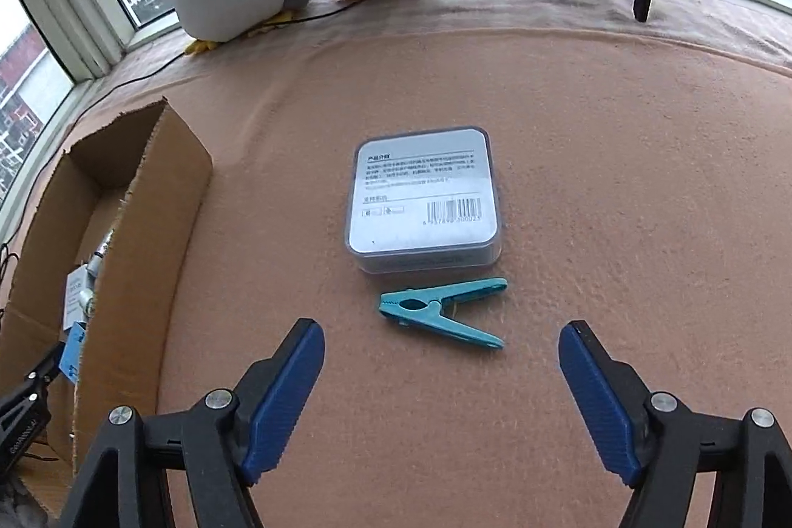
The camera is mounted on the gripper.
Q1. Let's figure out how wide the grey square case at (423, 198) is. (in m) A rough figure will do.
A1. roughly 0.07 m

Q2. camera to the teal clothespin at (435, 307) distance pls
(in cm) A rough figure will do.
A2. roughly 15 cm

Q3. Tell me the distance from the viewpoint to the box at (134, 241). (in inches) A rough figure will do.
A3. roughly 6 in

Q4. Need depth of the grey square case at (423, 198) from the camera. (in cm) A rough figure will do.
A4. roughly 17 cm

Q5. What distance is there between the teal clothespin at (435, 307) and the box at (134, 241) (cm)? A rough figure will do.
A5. roughly 16 cm

